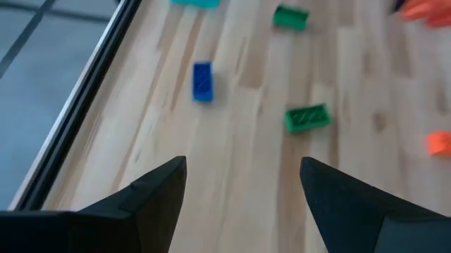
Is a leftward sweep from the image centre the one that risks meeting the green block at pixel (309, 118)?
A. yes
B. no
Answer:
B. no
Looking from the bottom of the picture upward, is the green block at pixel (309, 118) seen earlier than the small blue plastic brick at pixel (202, 76)?
A. no
B. yes
Answer:
B. yes
If the picture loses rows of pixels from its bottom, does the small blue plastic brick at pixel (202, 76) outlast the green block at pixel (309, 118)?
A. no
B. yes
Answer:
B. yes
If a scanner read the photo column by column starting from the right, which would it reach first: the green block at pixel (309, 118) or the small blue plastic brick at pixel (202, 76)?
A. the small blue plastic brick
B. the green block
Answer:
B. the green block
If the photo were rotated 180 degrees, would the small blue plastic brick at pixel (202, 76) be to the left or right of the orange block at pixel (439, 138)?
A. right
B. left
Answer:
A. right
